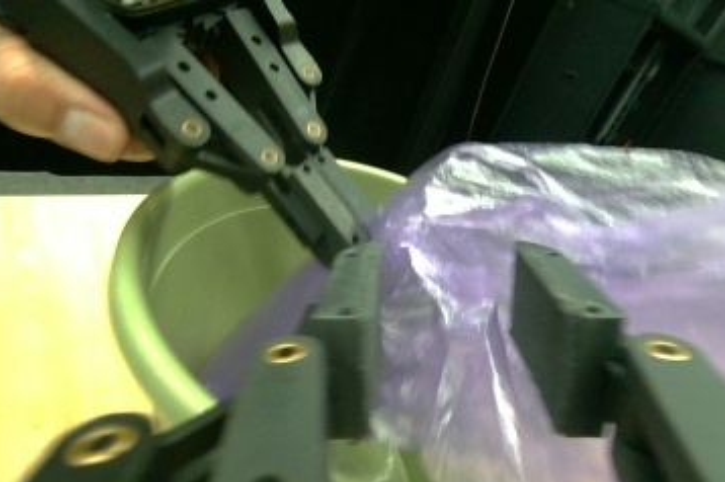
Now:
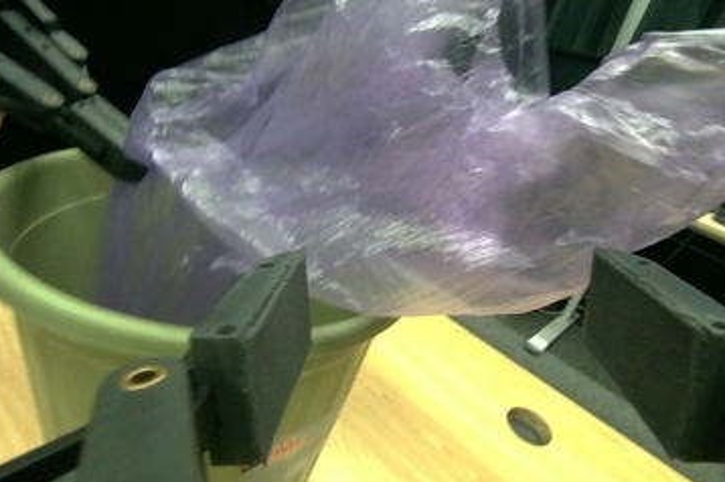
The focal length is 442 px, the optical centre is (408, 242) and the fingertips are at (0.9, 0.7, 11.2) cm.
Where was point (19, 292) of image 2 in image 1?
[150, 373]
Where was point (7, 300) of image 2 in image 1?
[138, 378]
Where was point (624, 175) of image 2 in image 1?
out of view
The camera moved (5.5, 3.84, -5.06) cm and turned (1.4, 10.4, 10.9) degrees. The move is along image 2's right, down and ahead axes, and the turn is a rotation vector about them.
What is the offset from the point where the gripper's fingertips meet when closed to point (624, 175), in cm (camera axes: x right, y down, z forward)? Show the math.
Match in image 1: out of view, so can't triangulate
Estimated depth ≈ 11.9 cm
Right of the camera = (x - centre x) * depth / focal length = (624 - 408) * 11.9 / 442 = 5.8 cm
Down from the camera = (y - centre y) * depth / focal length = (175 - 242) * 11.9 / 442 = -1.8 cm
From the fingertips = (right, down, depth) - fingertips = (5.8, -1.8, 11.9) - (0.9, 0.7, 11.2) = (4.9, -2.5, 0.7) cm
Between the fingers? no
